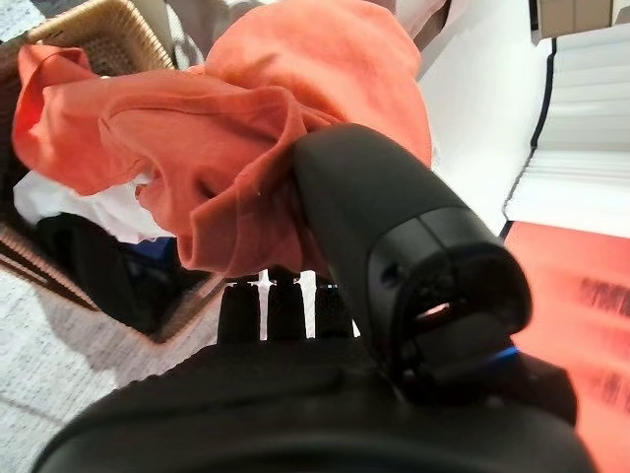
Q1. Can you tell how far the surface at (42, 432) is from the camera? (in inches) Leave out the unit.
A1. 26.7

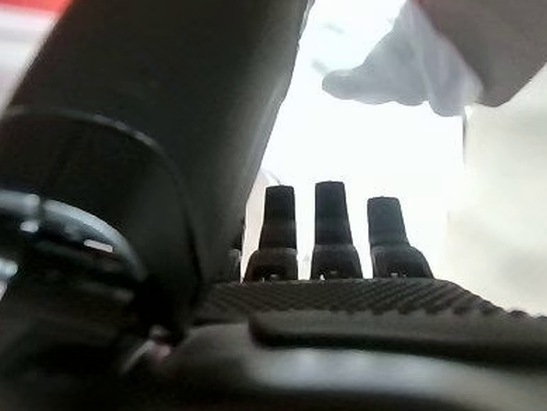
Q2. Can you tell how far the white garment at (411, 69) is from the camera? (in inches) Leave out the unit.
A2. 11.8

